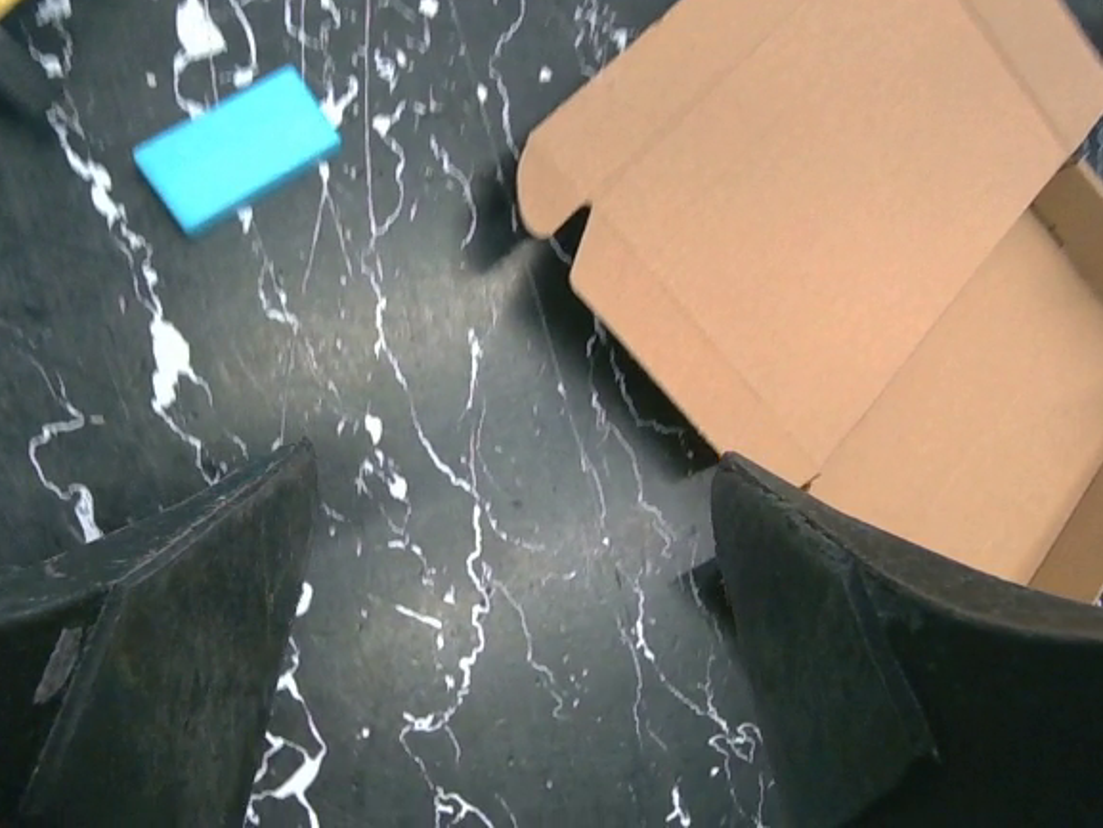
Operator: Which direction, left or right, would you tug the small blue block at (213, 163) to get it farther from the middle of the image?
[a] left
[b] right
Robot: [a] left
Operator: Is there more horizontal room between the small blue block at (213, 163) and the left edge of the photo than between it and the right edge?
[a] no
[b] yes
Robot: [a] no
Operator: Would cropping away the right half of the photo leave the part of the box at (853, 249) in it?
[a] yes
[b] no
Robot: [b] no
